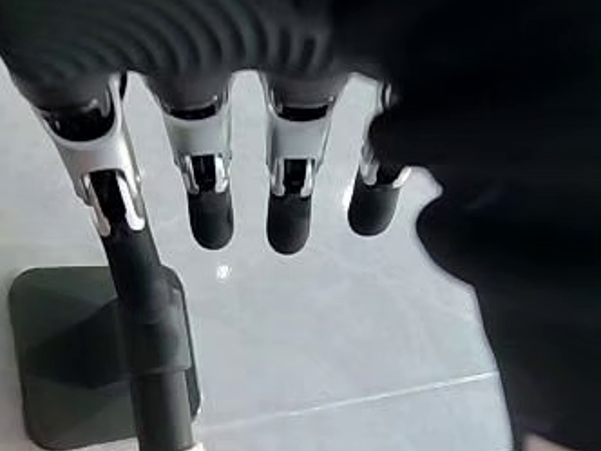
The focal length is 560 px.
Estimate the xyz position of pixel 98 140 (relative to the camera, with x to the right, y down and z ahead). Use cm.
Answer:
(-4.1, -1.7, 11.6)

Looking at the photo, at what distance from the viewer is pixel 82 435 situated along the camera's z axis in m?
0.17

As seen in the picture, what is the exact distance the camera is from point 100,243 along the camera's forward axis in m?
0.20

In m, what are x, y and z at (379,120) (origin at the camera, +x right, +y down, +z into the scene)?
(0.009, -0.012, 0.070)

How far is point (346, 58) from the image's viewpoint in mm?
68

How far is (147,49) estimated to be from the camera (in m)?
0.08

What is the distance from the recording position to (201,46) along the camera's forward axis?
0.248ft

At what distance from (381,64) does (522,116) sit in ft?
0.06

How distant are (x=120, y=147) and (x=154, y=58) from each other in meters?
0.05

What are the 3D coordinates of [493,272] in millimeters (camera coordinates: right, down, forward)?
(20, 5, 61)

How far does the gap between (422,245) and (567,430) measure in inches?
1.04

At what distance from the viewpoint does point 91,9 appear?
71mm

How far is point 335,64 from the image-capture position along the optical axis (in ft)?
0.24

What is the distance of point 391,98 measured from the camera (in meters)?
0.07

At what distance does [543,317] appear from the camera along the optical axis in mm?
59

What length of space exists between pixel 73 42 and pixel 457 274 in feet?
0.19
